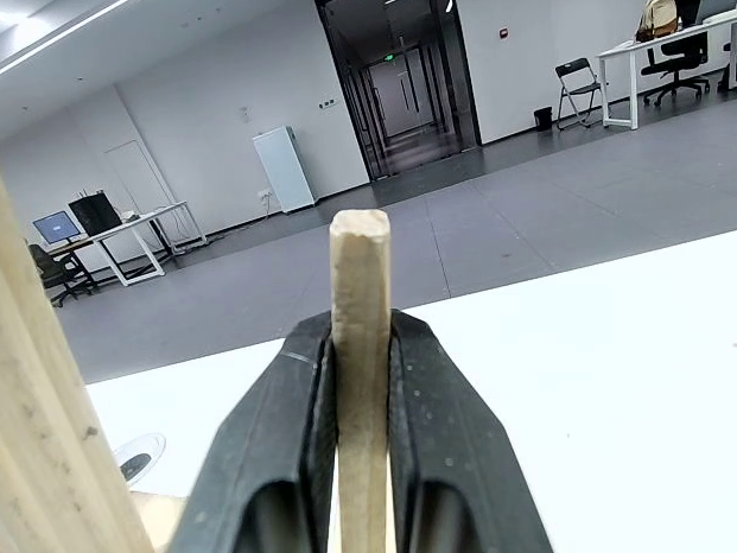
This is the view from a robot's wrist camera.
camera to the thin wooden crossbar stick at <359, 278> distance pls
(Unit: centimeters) 6.8 centimeters.
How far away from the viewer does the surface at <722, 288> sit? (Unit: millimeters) About 260 millimeters.
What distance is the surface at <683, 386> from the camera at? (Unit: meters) About 0.204 meters.
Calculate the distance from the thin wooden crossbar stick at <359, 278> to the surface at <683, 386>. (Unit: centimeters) Roughly 23.5 centimeters in a straight line.
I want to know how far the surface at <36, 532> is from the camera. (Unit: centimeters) 13.3 centimeters from the camera.
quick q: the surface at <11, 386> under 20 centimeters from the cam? Yes
